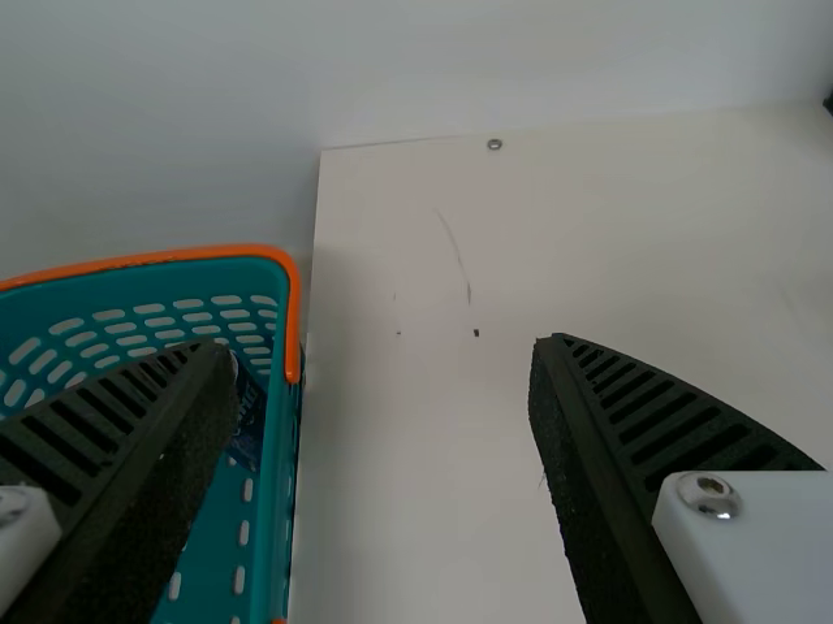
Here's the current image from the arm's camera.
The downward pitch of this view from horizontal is 58°.
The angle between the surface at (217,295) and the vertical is 5°.
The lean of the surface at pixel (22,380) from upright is 9°.
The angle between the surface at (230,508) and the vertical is 89°.
